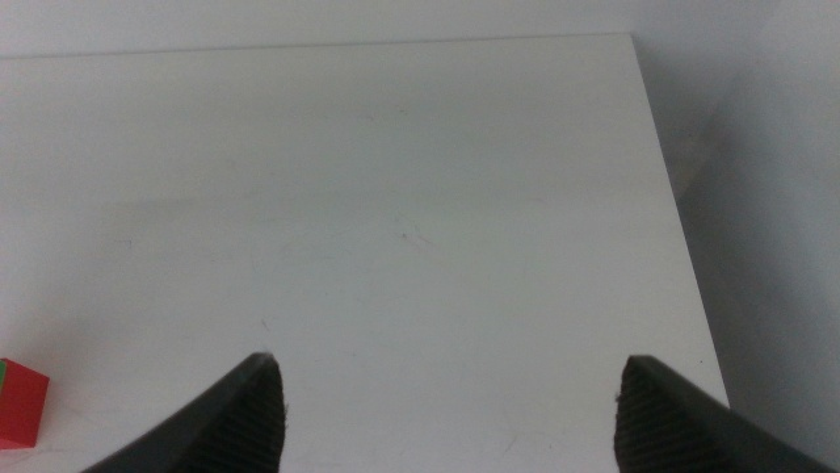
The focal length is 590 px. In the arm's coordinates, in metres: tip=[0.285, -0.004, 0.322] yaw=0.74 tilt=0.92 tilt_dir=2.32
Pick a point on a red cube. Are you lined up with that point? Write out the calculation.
Red cube: pixel (24, 382)
Where the gripper would land if lowered straight down: below the picture
Error right in the picture ≈ -0.287 m
Error up in the picture ≈ 0.102 m
Picture right, in the arm's axes = (cos(yaw), sin(yaw)) = (cos(0.74), sin(0.74)) = (0.738, 0.674)
Picture up, in the arm's axes = (-sin(yaw), cos(yaw)) = (-0.674, 0.738)
Move = error right × picture right + error up × picture up = -0.287 × (0.738, 0.674) + 0.102 × (-0.674, 0.738) = (-0.281, -0.118) m
New position = tip + move = (0.285, -0.004) + (-0.281, -0.118) = (0.004, -0.122) m
Length of the move = √((-0.281)² + (-0.118)²) = 0.305 m
Lined up (within 0.02 m)? 0.305 ≥ 0.02, so no
